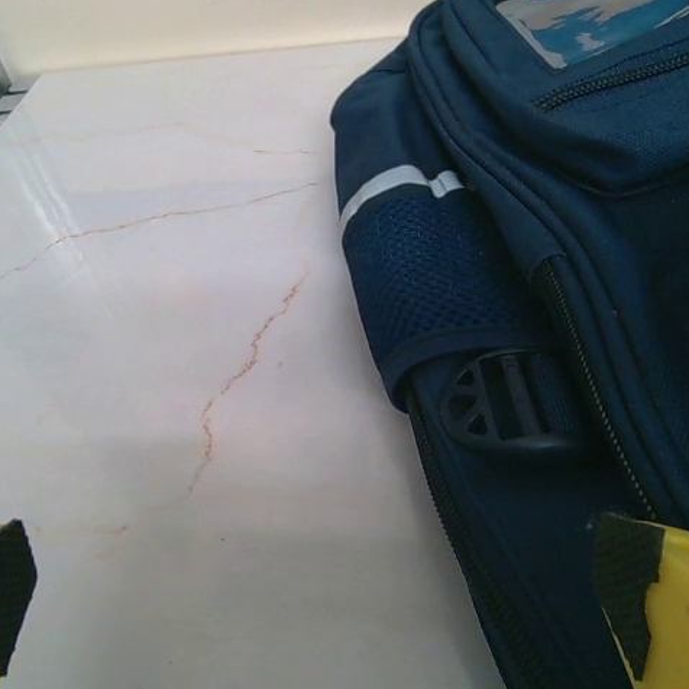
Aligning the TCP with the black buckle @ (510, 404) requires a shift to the right.
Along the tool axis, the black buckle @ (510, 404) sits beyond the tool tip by 6 centimeters.
